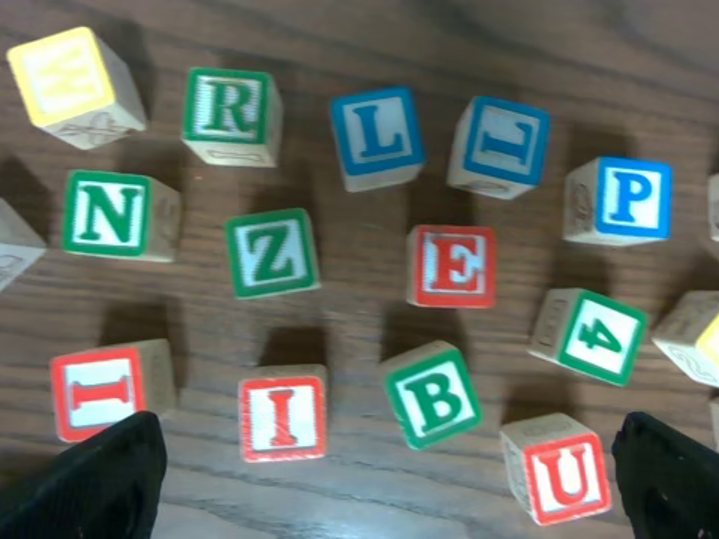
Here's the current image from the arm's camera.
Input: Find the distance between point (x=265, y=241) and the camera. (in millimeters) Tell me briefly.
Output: The camera sees point (x=265, y=241) at a depth of 179 mm.
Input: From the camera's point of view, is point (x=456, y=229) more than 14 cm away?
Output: Yes.
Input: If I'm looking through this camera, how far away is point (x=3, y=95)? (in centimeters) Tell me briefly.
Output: In camera coordinates, point (x=3, y=95) has a depth of 21 cm.
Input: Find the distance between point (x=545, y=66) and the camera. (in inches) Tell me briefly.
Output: Point (x=545, y=66) is at a depth of 8 in.
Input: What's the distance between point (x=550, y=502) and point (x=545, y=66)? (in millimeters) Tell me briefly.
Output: Point (x=545, y=66) lies at a distance from point (x=550, y=502) of about 183 mm.
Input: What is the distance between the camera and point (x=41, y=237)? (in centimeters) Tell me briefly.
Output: The range from the camera to point (x=41, y=237) is 21 cm.
